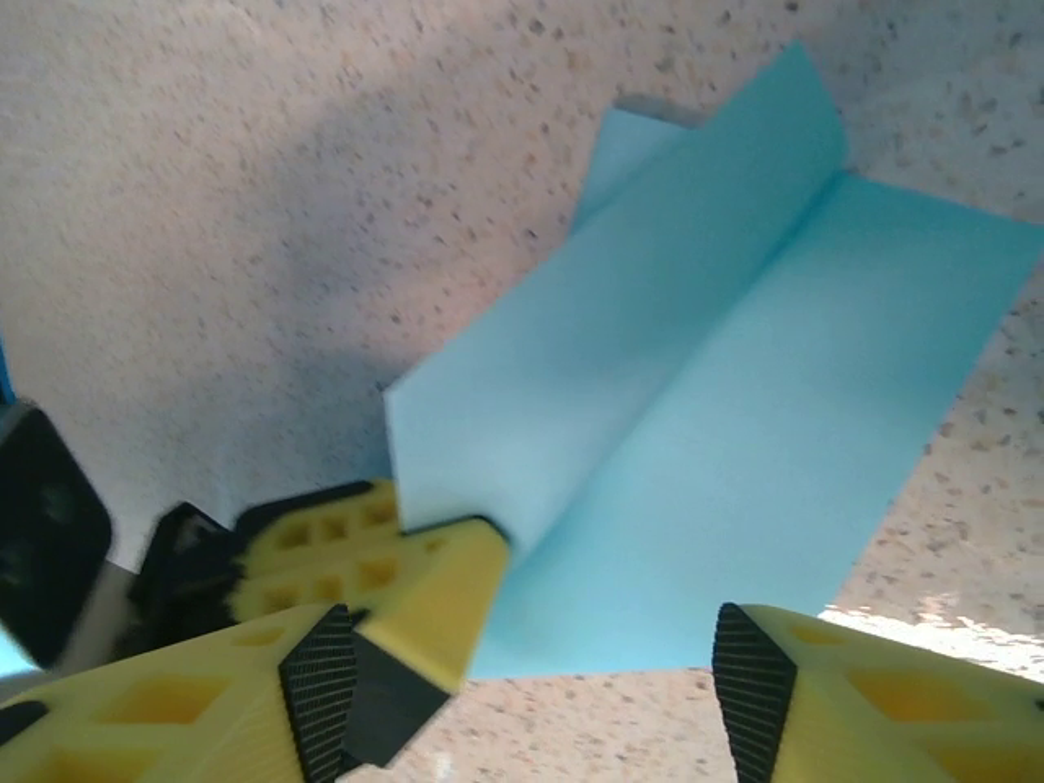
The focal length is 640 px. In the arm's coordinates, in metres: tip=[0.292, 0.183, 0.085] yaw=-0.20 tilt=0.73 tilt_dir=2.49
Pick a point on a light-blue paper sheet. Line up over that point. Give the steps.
Light-blue paper sheet: at (690, 415)
Going straight down, the gripper lands at: (732, 503)
Offset right in the picture ≈ -0.010 m
Offset up in the picture ≈ 0.020 m
Picture right, in the arm's axes = (cos(yaw), sin(yaw)) = (cos(-0.20), sin(-0.20)) = (0.980, -0.199)
Picture up, in the arm's axes = (-sin(yaw), cos(yaw)) = (0.199, 0.980)
Move = offset right * picture right + offset up * picture up = -0.010 * (0.980, -0.199) + 0.020 * (0.199, 0.980) = (-0.006, 0.022) m
Goal = tip + move = (0.292, 0.183) + (-0.006, 0.022) = (0.286, 0.205) m
Distance to move = sqrt((-0.006)^2 + 0.022^2) = 0.023 m
Lined up before moving (within 0.02 m)? 0.023 >= 0.02, so no
